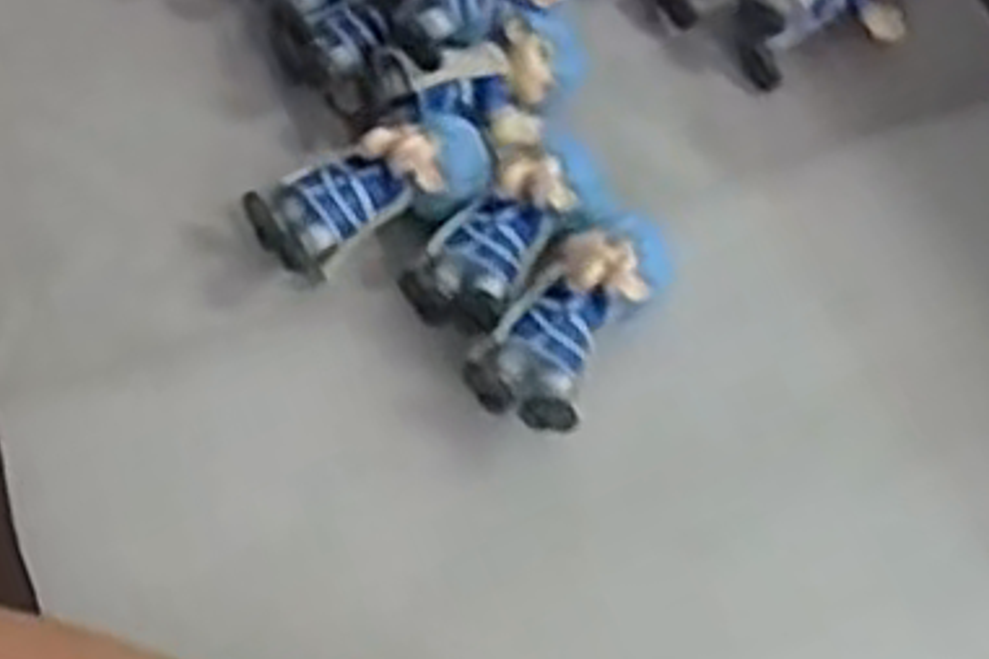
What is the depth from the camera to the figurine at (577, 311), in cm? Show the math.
Edges: (625, 215), (503, 414)
Real span across the view ≈ 5.7 cm
Span in the image = √((625 - 503)² + (414 - 215)²) = 233 px
Focal length ≈ 1580 px
Distance = focal length · real span / span in the image = 1580 · 5.7 / 233 = 38.7 cm
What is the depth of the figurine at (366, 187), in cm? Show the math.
Edges: (261, 245), (483, 132)
Real span across the view ≈ 6.3 cm
Span in the image = √((483 - 261)² + (245 - 132)²) = 249 px
Distance = focal length · real span / span in the image = 1580 · 6.3 / 249 = 40.0 cm
